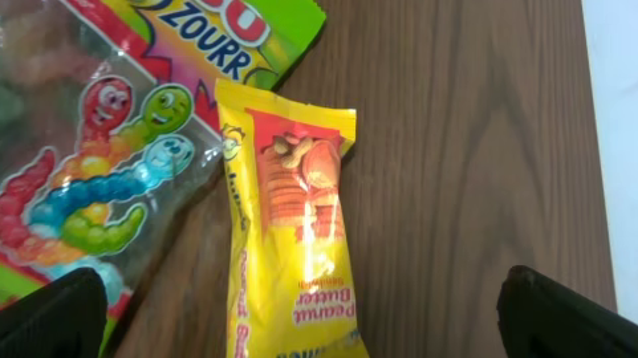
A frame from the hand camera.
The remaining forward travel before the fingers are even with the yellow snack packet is 3.1 centimeters.
